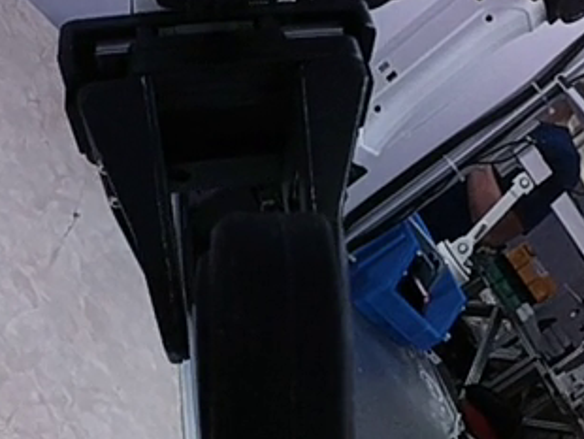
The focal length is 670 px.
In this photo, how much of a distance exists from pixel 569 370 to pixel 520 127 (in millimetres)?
3085

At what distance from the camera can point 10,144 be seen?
1.306 ft

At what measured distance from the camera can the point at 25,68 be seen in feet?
1.568

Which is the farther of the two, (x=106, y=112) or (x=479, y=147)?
(x=479, y=147)

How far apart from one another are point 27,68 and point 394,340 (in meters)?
0.612

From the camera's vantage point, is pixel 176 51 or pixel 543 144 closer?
pixel 176 51

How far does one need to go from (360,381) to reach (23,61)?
18.06 inches

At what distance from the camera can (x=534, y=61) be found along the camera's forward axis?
2.561 ft

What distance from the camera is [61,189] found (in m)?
0.424

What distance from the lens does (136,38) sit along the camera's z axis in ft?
0.622

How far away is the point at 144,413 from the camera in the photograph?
14.00 inches

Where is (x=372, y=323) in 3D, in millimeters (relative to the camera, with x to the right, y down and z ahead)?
(104, 136, 859)

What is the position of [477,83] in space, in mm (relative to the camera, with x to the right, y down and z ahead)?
(229, -163, 784)

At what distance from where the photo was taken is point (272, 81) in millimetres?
197

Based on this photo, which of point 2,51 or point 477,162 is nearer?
point 2,51

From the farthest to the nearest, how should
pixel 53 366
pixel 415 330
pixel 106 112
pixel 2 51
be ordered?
1. pixel 415 330
2. pixel 2 51
3. pixel 53 366
4. pixel 106 112

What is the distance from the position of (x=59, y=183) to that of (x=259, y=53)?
0.908 ft

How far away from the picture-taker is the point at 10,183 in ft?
1.230

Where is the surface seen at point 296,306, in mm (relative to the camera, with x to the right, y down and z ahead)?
(0, 8, 62)

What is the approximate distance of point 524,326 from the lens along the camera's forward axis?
3914mm

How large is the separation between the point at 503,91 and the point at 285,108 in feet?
2.170

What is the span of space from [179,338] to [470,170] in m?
0.708

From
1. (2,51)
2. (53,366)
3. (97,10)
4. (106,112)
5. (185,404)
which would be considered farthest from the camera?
(97,10)
